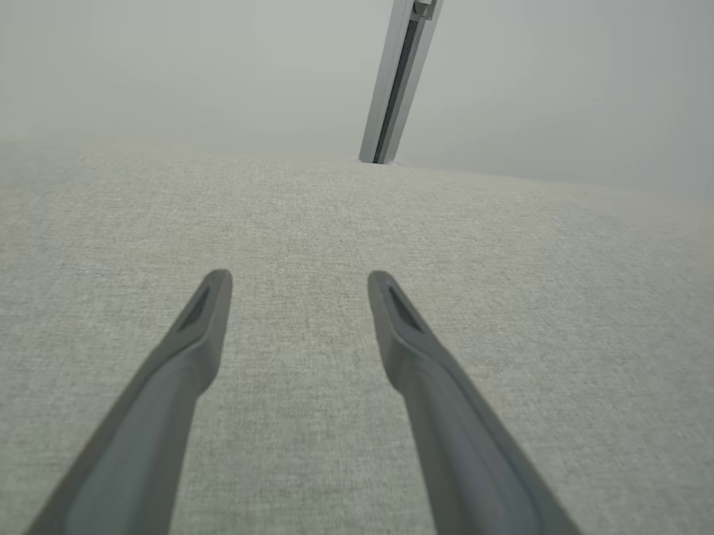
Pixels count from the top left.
depth at point (x=135, y=29) = 45.0 centimetres
point (x=59, y=223) to point (x=406, y=101) dist = 55.3 centimetres
estimated depth of point (x=317, y=39) = 51.2 centimetres
nearest pick (point (x=396, y=337), point (x=24, y=331)) = point (x=396, y=337)
